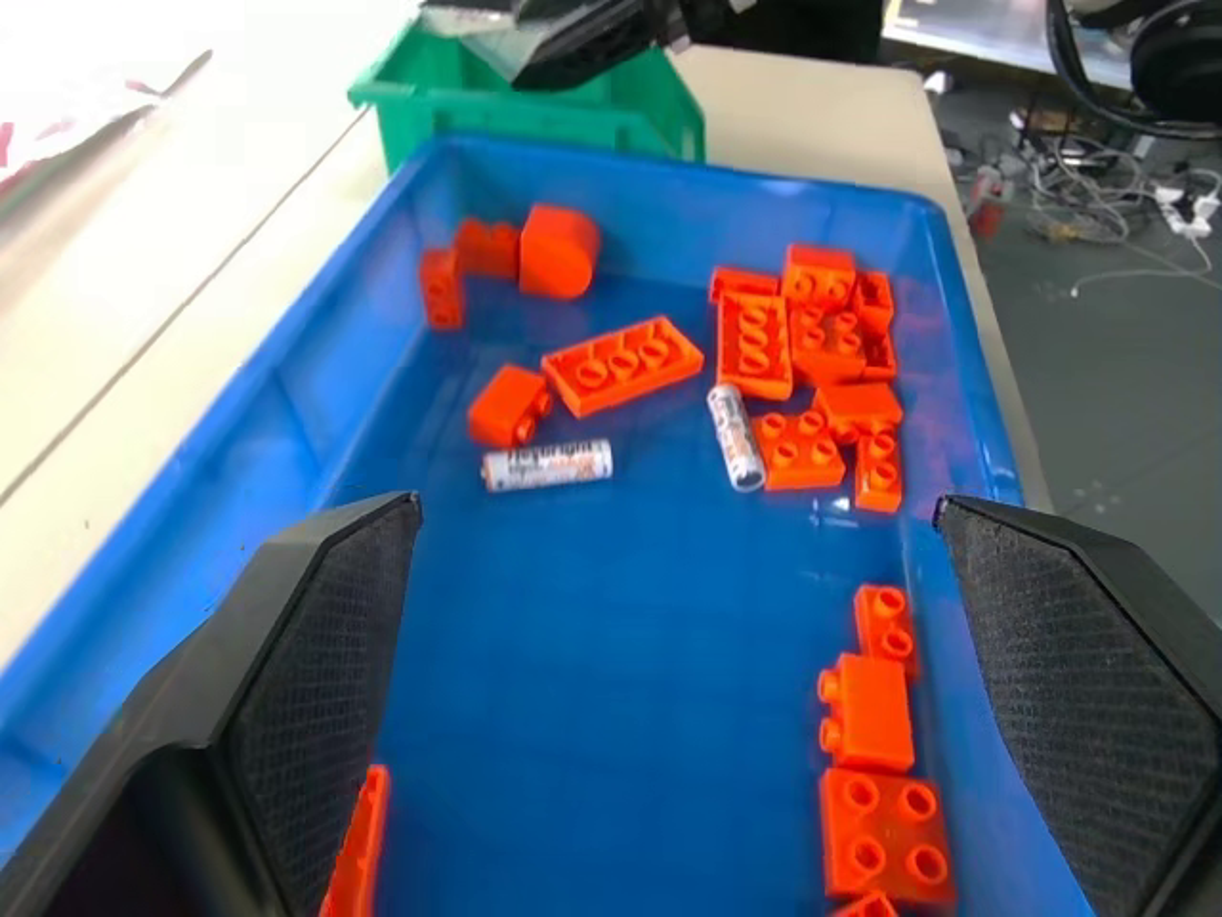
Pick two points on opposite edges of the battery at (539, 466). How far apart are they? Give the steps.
True size ≈ 4.6 cm
Opposite edges: (481, 473), (612, 458)
Size in the image = √((612 − 481)² + (473 − 458)²) = 132 px
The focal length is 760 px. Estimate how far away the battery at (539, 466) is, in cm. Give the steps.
Depth = focal length × true size / size in the image = 760 × 4.6 / 132 = 26.5 cm
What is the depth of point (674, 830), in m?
0.196
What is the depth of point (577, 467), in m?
0.267
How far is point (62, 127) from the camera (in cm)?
41.3
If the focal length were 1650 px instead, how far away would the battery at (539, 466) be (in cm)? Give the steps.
Depth = focal length × true size / size in the image = 1650 × 4.6 / 132 = 57.5 cm
